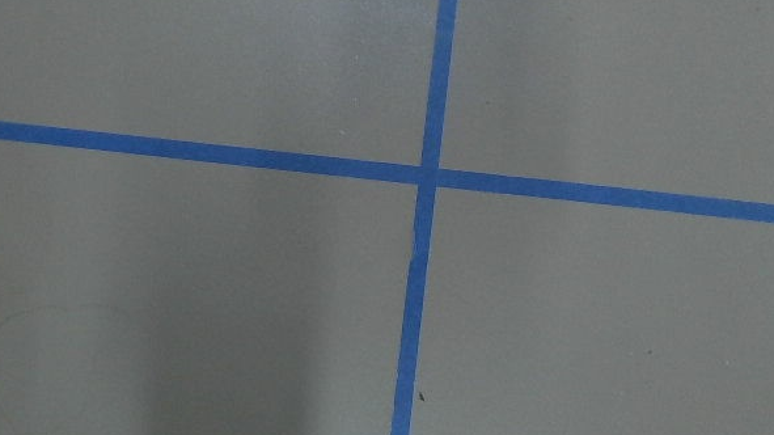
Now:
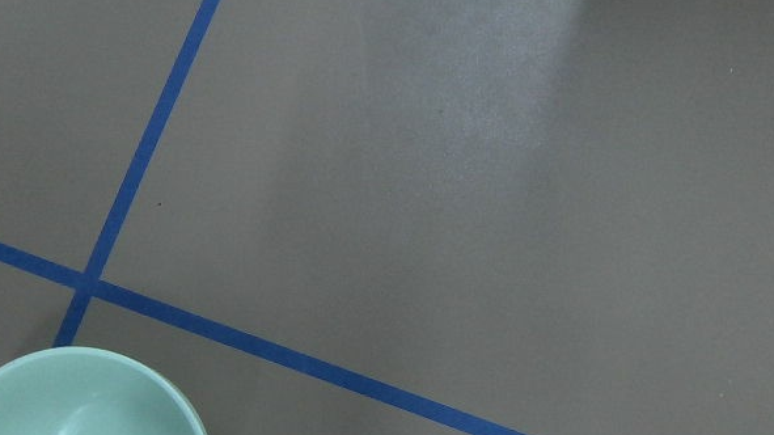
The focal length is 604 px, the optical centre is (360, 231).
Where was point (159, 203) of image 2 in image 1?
out of view
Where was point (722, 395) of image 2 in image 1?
[360, 56]
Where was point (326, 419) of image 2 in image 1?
out of view
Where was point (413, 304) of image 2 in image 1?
[37, 40]
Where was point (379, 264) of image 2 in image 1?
out of view
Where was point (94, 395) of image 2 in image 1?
out of view
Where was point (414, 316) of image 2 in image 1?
[41, 52]
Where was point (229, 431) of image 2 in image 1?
out of view
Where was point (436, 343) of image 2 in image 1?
[68, 73]
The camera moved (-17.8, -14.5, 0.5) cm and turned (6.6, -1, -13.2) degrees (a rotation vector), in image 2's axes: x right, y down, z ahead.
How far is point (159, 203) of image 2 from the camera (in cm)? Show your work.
Match in image 1: out of view, so can't triangulate
Depth: about 35.1 cm
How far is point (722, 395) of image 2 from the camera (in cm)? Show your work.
Match in image 1: (360, 56)
Lens distortion: small
With the camera's turn undone = (360, 56) rotated by (-6.6, 1, 13.2) degrees = (401, 134)
Disparity in x = 401 - 722 = -321 px
Pixels from centre = 401 - 360 = 41 px
Depth = (focal length * move right - pixels from centre * move ahead) / disparity = (604 * (-17.8) - 41 * 0.5) / (-321) = (-10751.2 - 20.5) / (-321) = -10771.7 / (-321) = 33.6 cm
